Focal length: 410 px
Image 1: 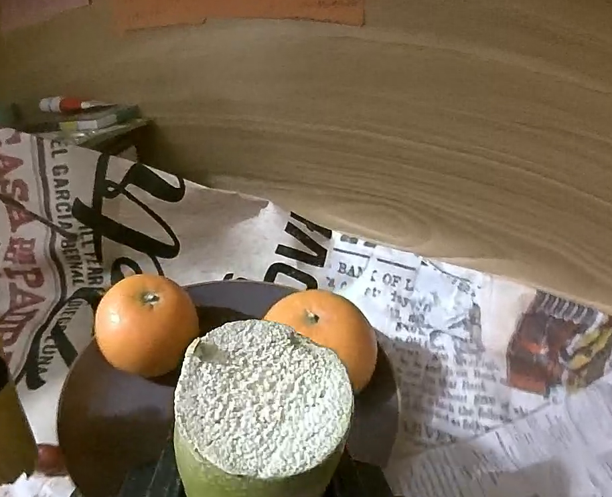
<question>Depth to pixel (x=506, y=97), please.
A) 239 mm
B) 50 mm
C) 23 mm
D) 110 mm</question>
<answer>A)</answer>
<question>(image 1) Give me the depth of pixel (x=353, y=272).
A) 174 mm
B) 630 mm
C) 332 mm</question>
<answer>C)</answer>
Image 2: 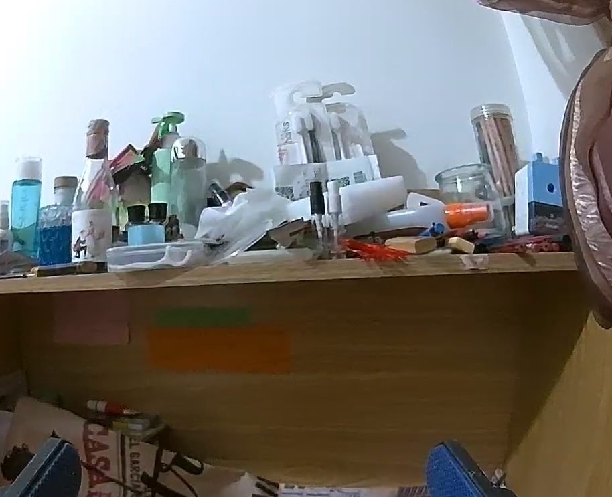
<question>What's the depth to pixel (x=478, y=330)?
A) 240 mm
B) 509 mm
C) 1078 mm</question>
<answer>B)</answer>
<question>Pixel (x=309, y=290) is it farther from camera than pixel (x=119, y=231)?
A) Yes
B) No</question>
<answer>A)</answer>
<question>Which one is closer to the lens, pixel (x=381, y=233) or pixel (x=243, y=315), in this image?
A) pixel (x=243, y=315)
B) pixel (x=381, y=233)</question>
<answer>B)</answer>
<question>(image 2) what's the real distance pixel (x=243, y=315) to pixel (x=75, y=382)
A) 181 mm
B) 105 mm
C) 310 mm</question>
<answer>C)</answer>
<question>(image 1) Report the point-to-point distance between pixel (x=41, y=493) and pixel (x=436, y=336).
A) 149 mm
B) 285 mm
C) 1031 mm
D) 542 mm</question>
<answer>B)</answer>
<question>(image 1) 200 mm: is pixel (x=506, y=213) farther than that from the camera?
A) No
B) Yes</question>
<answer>B)</answer>
